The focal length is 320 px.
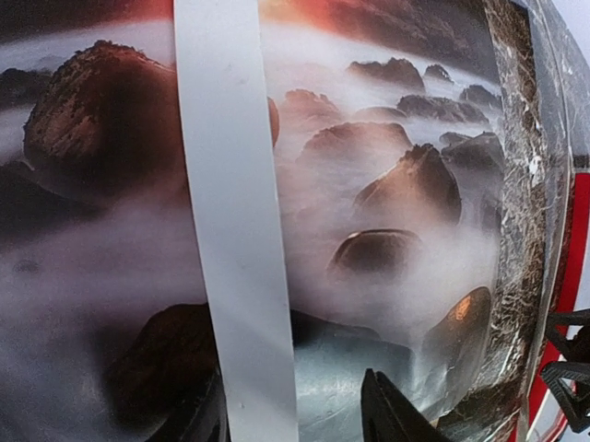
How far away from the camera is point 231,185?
9.1cm

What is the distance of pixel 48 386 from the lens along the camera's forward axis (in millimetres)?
72

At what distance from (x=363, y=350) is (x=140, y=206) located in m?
0.10

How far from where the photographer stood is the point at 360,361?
0.388 feet

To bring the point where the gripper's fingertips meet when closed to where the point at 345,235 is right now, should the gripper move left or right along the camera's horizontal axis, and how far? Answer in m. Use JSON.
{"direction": "right", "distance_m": 0.018}

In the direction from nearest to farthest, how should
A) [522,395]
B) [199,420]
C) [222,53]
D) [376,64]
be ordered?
[199,420] → [222,53] → [376,64] → [522,395]

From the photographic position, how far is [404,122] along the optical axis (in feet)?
0.38

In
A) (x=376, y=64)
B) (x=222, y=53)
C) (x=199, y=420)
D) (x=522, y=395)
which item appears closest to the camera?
(x=199, y=420)

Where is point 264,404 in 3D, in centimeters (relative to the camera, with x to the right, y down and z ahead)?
(-0.8, 6.7, 10.3)

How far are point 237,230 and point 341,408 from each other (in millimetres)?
89

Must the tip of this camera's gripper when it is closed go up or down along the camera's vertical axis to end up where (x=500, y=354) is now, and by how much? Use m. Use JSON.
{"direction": "down", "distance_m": 0.044}

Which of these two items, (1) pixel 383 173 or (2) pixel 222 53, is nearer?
(2) pixel 222 53

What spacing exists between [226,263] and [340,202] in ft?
0.14

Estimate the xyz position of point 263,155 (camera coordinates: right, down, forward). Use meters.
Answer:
(-0.007, -0.020, 0.094)

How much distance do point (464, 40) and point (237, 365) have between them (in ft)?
0.60

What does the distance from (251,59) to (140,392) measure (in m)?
0.11

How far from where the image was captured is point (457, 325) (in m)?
0.14

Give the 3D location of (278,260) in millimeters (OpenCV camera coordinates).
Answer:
(-3, 12, 99)

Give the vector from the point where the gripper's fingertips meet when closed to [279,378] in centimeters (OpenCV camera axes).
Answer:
(-0.5, 0.2, 1.2)

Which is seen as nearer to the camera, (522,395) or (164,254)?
(164,254)

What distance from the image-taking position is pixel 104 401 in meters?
0.08

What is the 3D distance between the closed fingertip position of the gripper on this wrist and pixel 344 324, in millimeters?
32

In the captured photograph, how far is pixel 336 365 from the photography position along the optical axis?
0.373ft

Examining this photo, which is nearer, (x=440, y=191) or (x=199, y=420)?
(x=199, y=420)

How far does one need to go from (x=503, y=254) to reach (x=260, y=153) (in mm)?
167

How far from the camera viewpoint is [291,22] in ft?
0.30

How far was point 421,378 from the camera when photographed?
0.14 m
